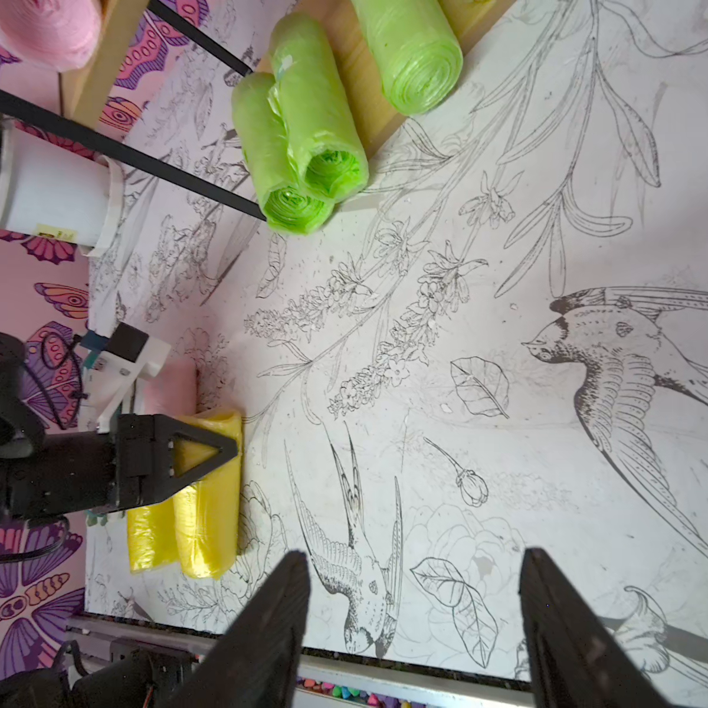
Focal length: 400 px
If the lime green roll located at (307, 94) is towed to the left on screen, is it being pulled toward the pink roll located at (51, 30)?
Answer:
yes
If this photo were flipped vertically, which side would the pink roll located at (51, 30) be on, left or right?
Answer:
left
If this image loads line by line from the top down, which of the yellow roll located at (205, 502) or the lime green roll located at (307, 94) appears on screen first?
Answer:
the lime green roll
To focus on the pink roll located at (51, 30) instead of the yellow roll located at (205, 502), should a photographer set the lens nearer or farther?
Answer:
nearer
